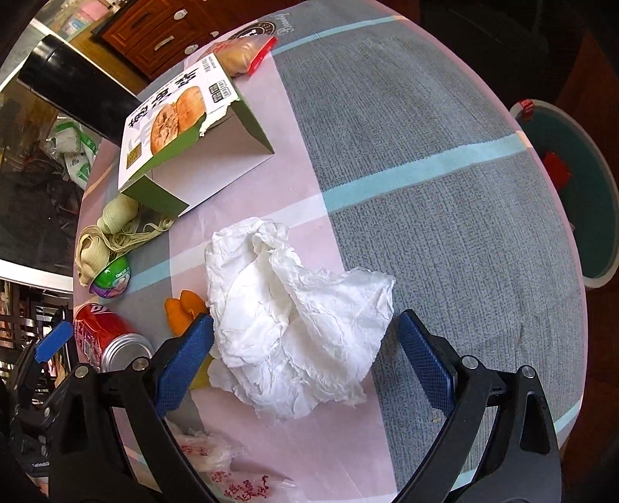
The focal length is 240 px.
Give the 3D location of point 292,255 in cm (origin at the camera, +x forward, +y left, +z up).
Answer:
(9.9, 0.6, -0.2)

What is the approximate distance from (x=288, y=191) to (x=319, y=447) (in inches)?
6.49

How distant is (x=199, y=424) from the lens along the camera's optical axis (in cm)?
13.4

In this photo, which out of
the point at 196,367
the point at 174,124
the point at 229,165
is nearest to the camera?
the point at 196,367

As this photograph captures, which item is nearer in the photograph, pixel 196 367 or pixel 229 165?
pixel 196 367

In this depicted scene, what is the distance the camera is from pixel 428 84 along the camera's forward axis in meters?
0.13

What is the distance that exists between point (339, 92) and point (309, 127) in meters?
0.04

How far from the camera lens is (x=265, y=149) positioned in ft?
0.52

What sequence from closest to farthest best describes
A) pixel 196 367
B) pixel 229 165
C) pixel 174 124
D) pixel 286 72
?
pixel 196 367
pixel 174 124
pixel 229 165
pixel 286 72

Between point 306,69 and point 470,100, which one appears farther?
point 306,69

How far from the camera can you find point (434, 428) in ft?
0.30

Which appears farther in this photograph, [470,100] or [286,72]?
[286,72]

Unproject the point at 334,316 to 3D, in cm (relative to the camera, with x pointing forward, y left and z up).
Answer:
(9.6, -1.2, -2.8)

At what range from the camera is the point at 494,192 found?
0.11 meters

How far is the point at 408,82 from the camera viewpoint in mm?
140

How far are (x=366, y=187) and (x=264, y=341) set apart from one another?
0.332 ft

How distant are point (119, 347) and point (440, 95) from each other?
297mm

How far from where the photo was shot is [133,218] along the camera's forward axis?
0.17 metres

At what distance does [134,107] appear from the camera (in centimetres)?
19.0

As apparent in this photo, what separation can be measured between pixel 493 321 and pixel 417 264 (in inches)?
2.26

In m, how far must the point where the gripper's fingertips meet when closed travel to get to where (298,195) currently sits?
0.07

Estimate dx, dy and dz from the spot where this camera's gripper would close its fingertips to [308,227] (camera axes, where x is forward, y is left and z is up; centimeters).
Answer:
(1.1, 0.0, 4.9)

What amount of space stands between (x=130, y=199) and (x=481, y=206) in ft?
0.84

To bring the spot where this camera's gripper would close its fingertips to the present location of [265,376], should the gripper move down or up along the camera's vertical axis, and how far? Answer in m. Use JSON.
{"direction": "down", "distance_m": 0.022}

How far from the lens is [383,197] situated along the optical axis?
13.0cm

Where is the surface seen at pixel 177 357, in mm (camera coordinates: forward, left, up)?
(73, 48, -40)

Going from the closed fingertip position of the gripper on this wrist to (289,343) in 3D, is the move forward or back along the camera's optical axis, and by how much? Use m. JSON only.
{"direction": "back", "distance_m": 0.030}
